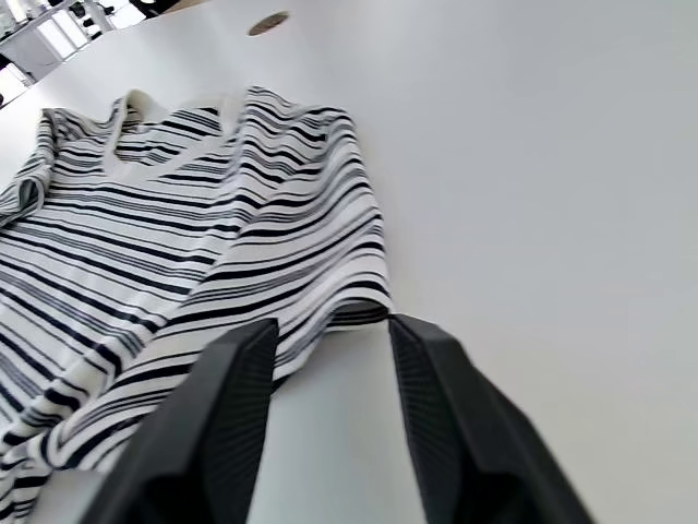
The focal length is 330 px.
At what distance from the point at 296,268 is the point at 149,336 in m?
0.06

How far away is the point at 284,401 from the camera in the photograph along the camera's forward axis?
113 millimetres

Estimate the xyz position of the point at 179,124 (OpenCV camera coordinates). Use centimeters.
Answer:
(-11.5, -11.1, 22.9)

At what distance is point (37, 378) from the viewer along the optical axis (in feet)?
0.46

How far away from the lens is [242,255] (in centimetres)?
14.2

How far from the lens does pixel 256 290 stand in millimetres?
131

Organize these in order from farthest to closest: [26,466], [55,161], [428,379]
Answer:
[55,161] > [26,466] > [428,379]

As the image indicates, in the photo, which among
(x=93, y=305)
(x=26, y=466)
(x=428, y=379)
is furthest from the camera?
(x=93, y=305)

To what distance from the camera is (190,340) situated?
0.12m

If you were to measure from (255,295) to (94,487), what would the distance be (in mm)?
84

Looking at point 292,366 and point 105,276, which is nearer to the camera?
point 292,366

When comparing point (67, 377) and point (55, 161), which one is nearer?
point (67, 377)

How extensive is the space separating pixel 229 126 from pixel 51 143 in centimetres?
18.9

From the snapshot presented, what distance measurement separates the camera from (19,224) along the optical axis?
0.25m

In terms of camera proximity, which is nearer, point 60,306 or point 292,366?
point 292,366

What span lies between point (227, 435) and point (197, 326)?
2.90 inches

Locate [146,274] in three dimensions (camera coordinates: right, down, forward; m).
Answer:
(-0.098, -0.006, 0.163)

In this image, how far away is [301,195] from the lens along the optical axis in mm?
159

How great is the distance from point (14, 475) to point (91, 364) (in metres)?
0.04

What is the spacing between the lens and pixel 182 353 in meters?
0.12

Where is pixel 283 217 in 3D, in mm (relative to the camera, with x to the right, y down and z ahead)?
(-29, -32, 153)

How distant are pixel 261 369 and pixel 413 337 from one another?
38 mm

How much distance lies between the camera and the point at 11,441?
110 mm
